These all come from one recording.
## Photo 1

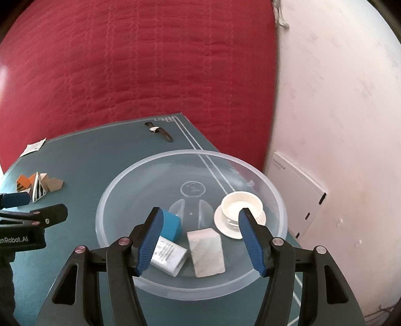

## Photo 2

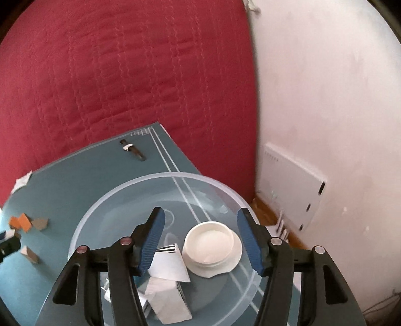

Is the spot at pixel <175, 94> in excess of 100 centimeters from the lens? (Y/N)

N.

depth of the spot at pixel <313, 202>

56.6 centimeters.

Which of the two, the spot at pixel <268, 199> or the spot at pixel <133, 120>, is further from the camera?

The spot at pixel <268, 199>.

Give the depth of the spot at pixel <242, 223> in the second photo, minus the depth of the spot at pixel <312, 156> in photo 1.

-49.4 centimeters.

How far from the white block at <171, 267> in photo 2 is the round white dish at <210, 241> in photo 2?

5.0 centimeters.

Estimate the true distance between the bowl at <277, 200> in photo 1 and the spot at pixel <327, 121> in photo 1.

57.1 centimeters.

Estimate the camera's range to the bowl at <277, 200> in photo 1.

17.7 centimeters.

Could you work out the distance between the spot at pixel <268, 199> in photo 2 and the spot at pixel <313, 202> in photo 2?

35.3 centimeters.

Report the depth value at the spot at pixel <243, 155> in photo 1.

84.5 centimeters.

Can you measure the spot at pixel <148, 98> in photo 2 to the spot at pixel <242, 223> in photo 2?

57.0 centimeters.

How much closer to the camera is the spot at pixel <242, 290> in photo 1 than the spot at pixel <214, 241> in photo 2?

3.8 centimeters.

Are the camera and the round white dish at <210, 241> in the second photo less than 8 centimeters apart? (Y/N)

N.

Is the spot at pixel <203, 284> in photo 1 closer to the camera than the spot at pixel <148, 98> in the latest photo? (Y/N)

Y.

